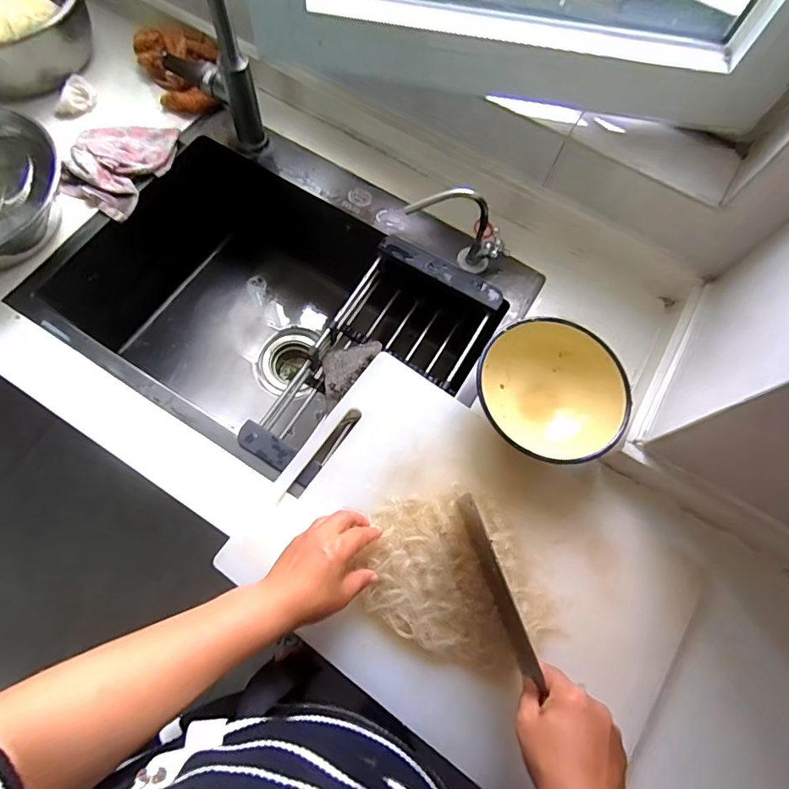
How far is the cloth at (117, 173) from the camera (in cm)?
66.9
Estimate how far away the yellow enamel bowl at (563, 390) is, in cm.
55.2
